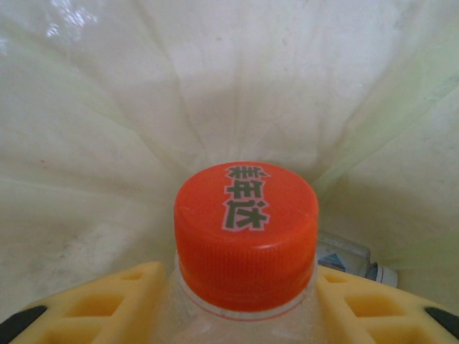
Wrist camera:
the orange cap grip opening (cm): 3.5
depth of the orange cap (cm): 6.9
